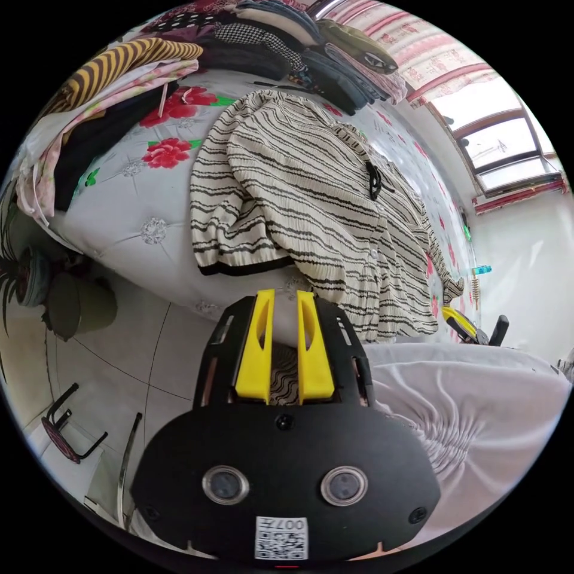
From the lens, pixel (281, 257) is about 181 millimetres away.
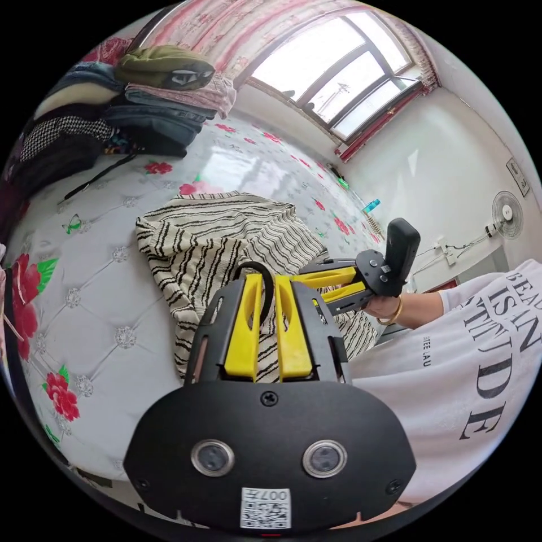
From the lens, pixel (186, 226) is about 322 millimetres away.
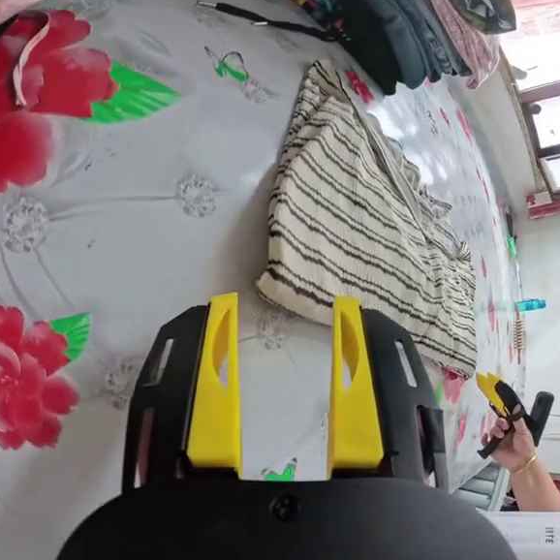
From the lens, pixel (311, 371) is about 233 millimetres away.
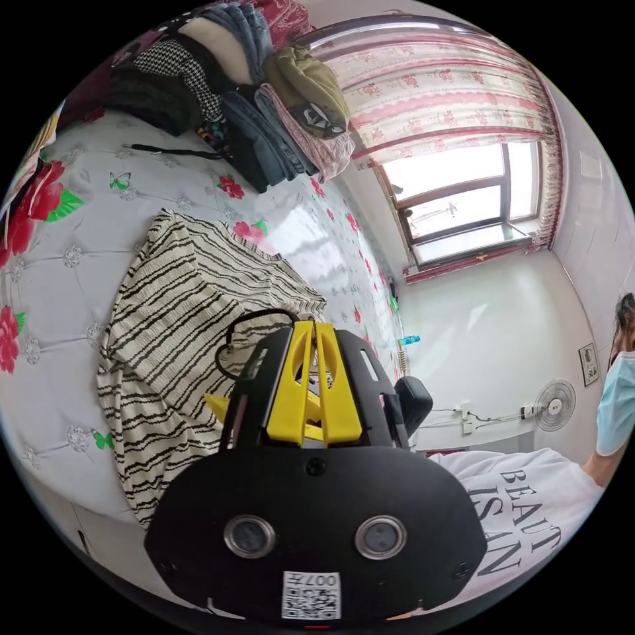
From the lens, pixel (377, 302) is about 1484 millimetres away.
